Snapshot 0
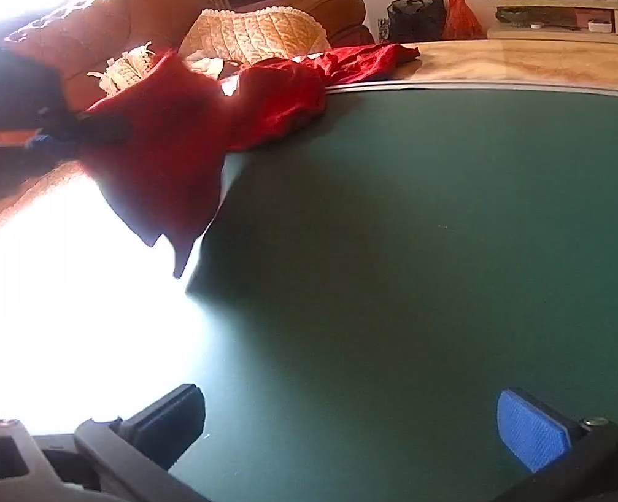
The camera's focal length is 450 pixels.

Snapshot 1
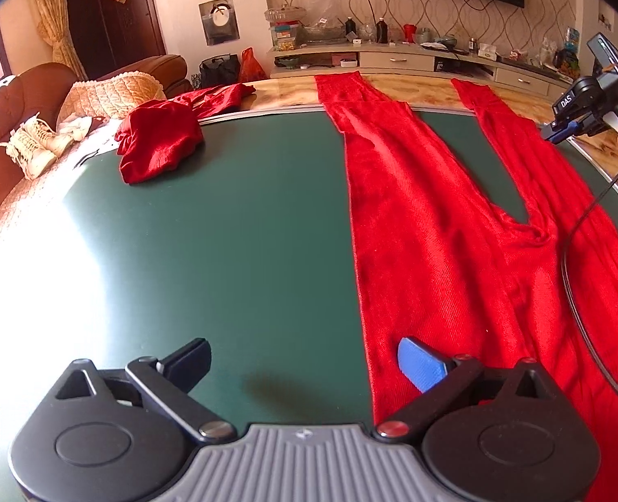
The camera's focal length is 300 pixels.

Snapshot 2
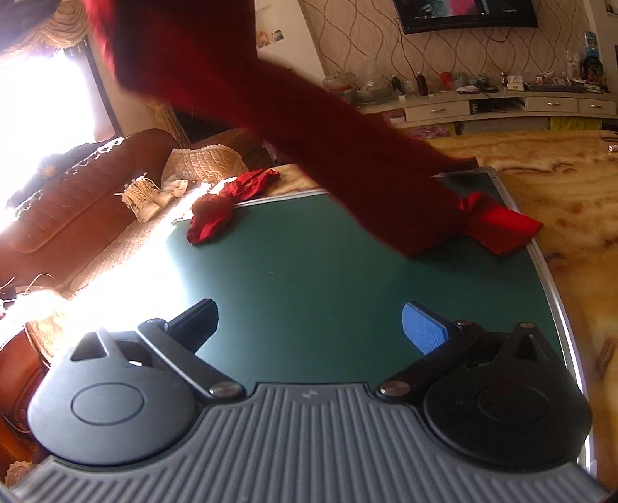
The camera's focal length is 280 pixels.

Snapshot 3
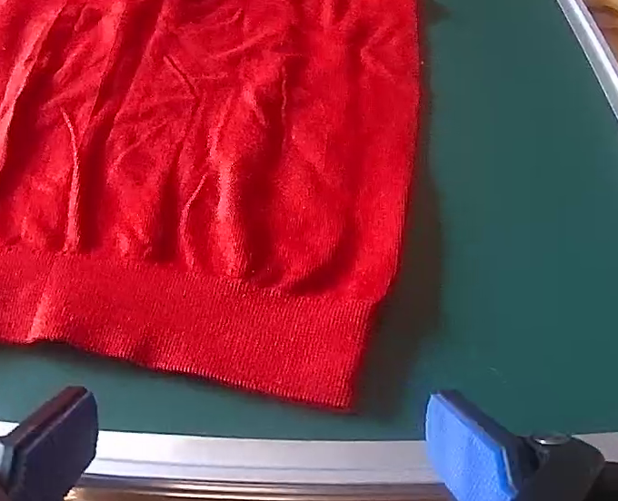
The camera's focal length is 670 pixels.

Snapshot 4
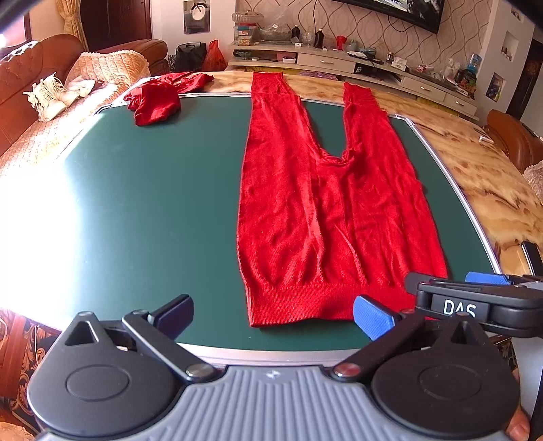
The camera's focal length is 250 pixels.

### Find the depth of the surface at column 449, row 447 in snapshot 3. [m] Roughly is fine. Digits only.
0.12

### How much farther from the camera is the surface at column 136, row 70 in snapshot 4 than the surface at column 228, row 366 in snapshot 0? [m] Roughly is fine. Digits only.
0.75

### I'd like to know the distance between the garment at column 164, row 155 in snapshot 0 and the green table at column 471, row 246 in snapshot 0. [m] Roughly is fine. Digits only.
0.20

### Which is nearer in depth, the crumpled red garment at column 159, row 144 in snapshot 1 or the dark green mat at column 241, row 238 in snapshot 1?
dark green mat

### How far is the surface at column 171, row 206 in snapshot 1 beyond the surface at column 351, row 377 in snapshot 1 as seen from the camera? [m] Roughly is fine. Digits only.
0.12

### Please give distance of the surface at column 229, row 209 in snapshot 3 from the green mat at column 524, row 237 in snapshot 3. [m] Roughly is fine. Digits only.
0.12

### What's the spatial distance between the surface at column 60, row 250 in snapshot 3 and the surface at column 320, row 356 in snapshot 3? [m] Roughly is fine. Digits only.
0.11

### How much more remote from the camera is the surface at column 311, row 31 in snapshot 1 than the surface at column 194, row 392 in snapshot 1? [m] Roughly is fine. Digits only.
1.37

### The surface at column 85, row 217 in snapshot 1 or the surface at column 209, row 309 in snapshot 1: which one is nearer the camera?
surface at column 209, row 309 in snapshot 1

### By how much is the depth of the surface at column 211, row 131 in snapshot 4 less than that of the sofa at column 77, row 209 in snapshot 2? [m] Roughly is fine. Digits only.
0.80

